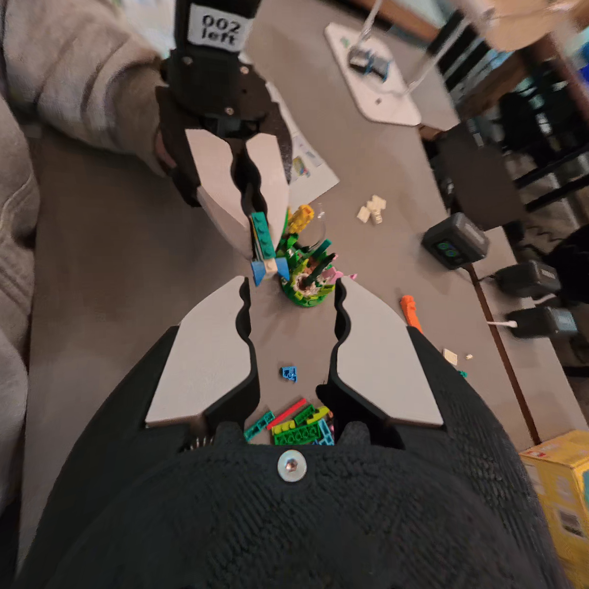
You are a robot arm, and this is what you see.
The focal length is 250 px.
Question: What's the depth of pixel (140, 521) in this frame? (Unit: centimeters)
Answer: 4.3 cm

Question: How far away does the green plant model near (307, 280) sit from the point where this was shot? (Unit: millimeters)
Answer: 264 mm

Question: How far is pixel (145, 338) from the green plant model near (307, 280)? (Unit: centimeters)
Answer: 16.3 cm

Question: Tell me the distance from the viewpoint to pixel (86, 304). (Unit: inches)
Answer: 8.3 in

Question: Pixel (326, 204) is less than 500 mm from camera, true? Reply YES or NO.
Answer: YES

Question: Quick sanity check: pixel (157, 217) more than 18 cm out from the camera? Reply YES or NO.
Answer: YES

